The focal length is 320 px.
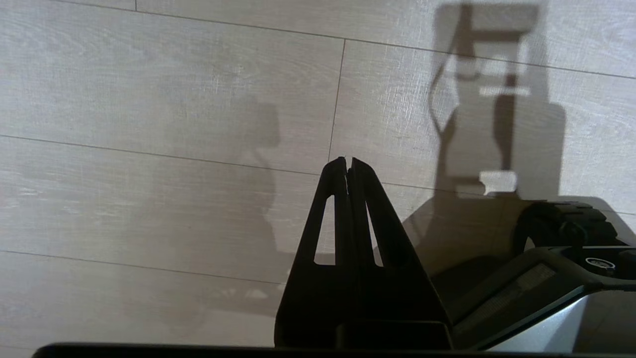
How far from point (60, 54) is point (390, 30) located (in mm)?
466

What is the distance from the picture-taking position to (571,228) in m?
0.359

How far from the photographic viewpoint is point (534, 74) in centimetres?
45.4

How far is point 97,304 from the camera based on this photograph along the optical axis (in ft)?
1.856

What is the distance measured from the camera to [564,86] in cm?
45.8

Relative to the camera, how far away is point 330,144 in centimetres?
48.5

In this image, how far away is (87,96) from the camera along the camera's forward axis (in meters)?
0.470

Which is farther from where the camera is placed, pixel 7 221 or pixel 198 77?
pixel 7 221

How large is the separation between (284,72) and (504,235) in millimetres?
430

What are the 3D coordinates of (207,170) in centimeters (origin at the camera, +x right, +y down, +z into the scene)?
(-17.2, -1.7, 49.8)

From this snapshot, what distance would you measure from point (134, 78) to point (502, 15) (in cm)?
51.8

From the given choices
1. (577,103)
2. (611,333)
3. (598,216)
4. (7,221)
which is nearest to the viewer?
(611,333)

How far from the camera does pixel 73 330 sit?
57.9 centimetres

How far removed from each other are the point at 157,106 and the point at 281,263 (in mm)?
310

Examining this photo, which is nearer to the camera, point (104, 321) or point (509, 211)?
point (509, 211)

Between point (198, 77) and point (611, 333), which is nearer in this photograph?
point (611, 333)

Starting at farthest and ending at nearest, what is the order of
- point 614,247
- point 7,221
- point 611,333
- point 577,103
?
point 7,221
point 577,103
point 614,247
point 611,333

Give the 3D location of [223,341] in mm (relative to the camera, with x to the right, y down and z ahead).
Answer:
(-175, 289, 581)

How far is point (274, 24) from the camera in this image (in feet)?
1.447

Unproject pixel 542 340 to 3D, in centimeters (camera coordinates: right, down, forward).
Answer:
(19.7, 14.0, 28.3)

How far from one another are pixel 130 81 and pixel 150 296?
35.8 cm

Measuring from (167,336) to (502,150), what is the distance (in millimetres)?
647

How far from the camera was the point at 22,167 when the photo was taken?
1.645ft
